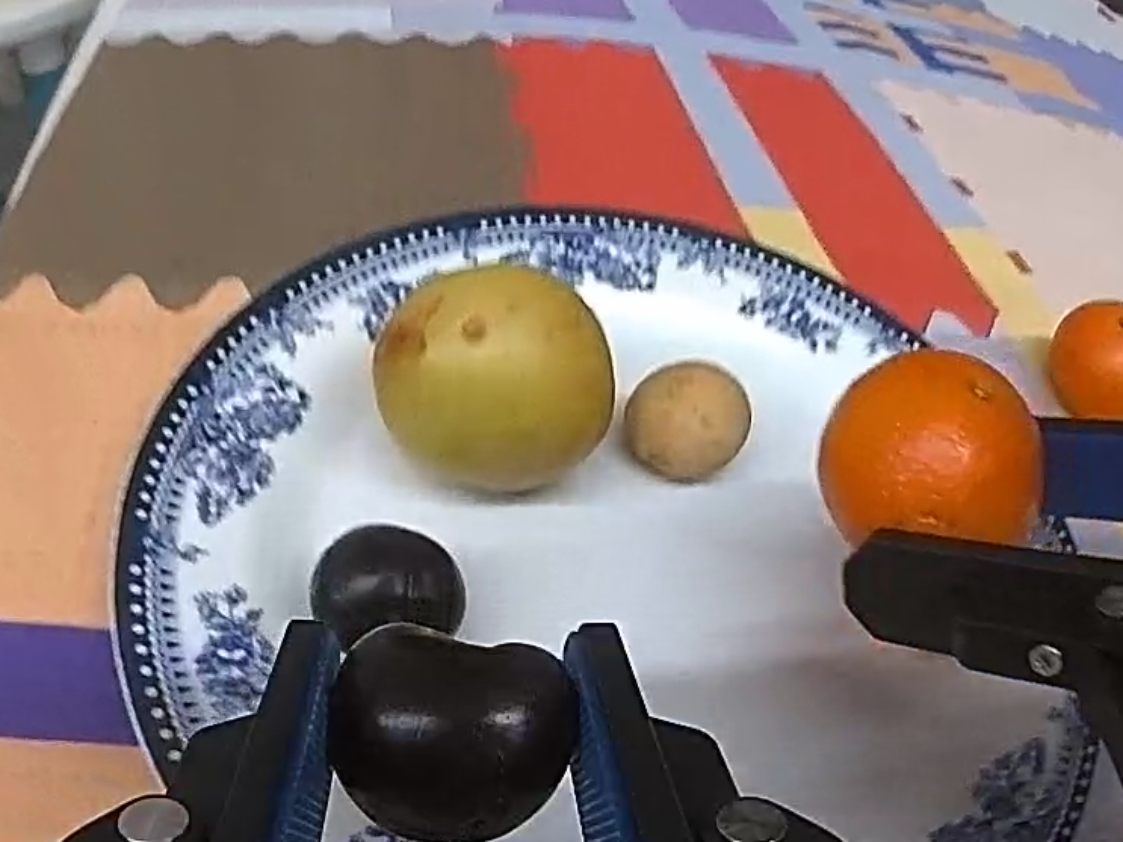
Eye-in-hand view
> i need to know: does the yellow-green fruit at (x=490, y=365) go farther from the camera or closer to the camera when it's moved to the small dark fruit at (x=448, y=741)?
Closer.
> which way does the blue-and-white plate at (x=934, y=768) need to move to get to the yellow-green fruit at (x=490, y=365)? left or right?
Left.
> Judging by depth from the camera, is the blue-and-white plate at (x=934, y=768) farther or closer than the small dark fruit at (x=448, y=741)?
Farther.
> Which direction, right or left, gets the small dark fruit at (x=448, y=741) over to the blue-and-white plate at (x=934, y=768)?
Right.
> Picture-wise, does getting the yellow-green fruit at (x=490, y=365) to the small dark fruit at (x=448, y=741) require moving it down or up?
Down.
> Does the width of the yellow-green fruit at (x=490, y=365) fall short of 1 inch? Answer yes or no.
No.
